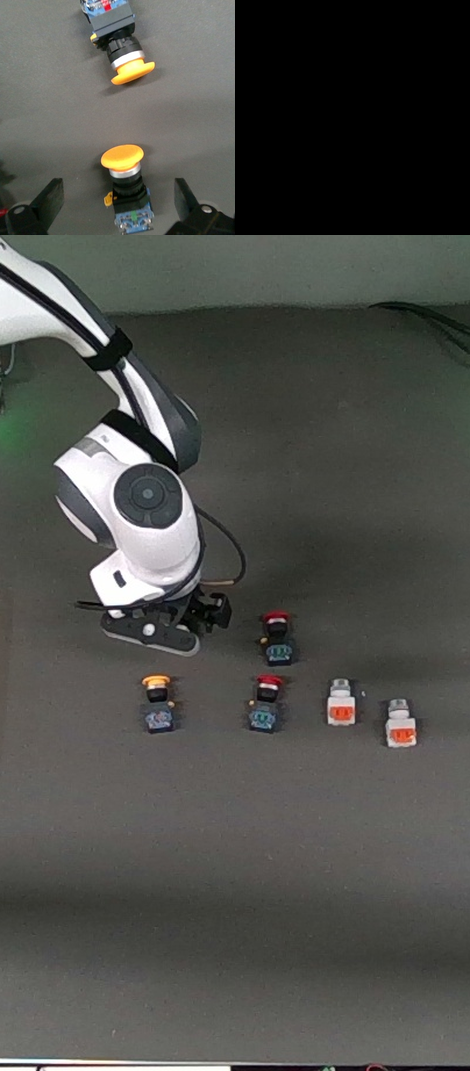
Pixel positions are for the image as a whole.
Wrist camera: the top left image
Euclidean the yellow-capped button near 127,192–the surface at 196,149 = 8.3 cm
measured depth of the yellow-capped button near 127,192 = 16.8 cm
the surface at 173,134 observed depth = 18.8 cm
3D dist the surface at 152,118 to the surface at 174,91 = 3.4 cm
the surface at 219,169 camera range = 19.3 cm
